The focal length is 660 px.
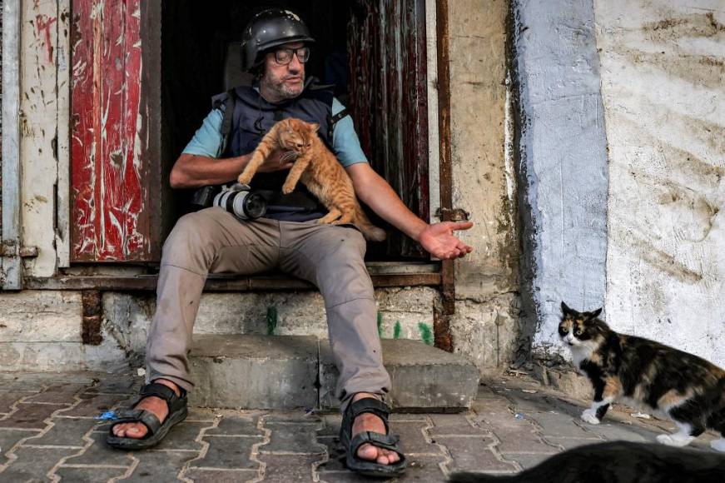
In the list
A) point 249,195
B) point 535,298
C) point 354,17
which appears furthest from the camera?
point 354,17

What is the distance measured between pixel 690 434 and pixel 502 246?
156 centimetres

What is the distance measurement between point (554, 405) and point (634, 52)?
2.00m

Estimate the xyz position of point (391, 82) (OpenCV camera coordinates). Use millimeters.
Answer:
(197, -1075, 4426)

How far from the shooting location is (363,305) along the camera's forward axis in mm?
2951

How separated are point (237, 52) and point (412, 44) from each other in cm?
296

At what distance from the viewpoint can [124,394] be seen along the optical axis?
3.41 metres

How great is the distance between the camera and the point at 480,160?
4.12 metres

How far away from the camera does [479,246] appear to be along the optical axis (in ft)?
13.6

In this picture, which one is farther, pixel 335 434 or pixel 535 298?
pixel 535 298

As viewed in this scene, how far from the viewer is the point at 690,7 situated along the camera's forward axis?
371cm

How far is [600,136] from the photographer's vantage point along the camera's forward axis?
3.67 metres

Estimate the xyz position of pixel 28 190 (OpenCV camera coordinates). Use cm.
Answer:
(-194, -30, 382)

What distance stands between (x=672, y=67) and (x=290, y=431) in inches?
113

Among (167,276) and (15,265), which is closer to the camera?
(167,276)

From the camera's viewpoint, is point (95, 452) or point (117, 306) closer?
point (95, 452)

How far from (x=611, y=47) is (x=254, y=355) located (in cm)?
257

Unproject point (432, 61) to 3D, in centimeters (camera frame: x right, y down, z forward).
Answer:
(42, -109, 395)

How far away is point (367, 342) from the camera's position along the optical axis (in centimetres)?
286

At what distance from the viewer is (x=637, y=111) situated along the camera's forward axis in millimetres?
3658

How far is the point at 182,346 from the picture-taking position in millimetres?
2865

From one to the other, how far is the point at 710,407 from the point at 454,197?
1.82 metres

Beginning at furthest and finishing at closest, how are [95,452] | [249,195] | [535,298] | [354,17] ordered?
[354,17], [535,298], [249,195], [95,452]
